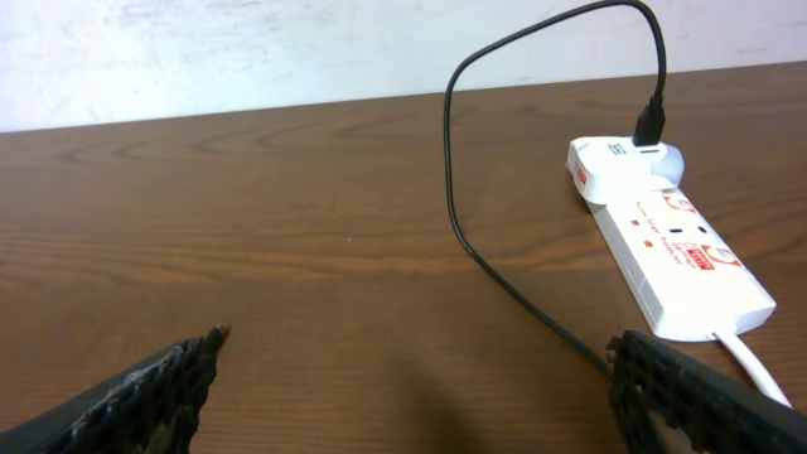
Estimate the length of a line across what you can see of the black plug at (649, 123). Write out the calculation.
Actual span ≈ 3.3 cm
Edge pixels: (645, 145), (656, 97)
Span in pixels = √((656 − 645)² + (145 − 97)²) = 49 px
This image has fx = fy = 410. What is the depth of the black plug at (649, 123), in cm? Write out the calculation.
Depth = focal length × actual span / span in pixels = 410 × 3.3 / 49 = 27.6 cm
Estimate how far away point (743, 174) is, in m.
0.348
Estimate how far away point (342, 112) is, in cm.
55.8
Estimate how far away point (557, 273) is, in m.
0.287
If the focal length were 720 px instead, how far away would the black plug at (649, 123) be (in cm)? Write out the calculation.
Depth = focal length × actual span / span in pixels = 720 × 3.3 / 49 = 48.5 cm
